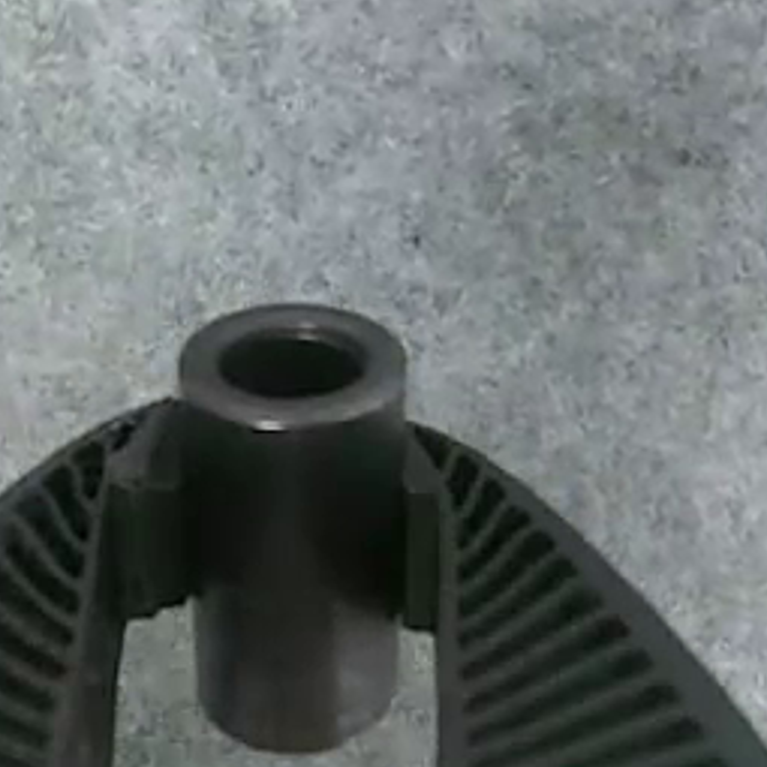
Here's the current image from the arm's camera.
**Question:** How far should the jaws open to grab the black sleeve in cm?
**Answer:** Maybe 2.0 centimetres.

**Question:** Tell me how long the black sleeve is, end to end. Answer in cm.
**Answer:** close to 4.3 centimetres

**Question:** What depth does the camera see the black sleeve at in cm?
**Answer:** I'd estimate 11.8 centimetres.

